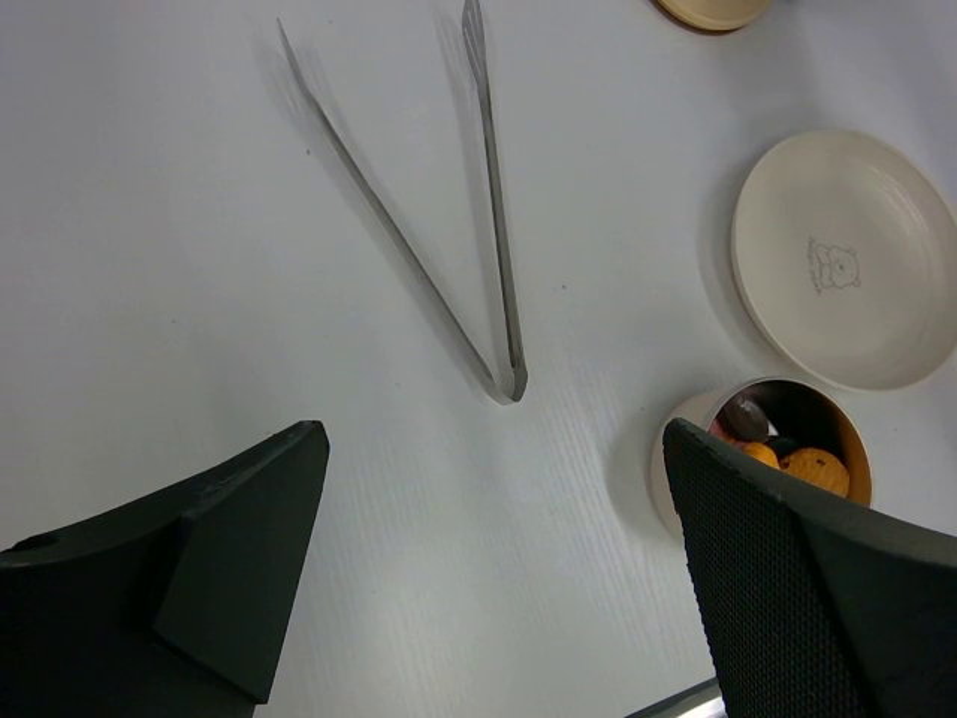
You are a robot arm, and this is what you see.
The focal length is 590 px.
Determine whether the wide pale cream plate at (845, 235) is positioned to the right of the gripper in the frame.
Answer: Yes.
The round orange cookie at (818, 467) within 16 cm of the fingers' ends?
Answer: No.
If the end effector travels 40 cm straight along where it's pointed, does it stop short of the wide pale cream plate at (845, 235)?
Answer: No.
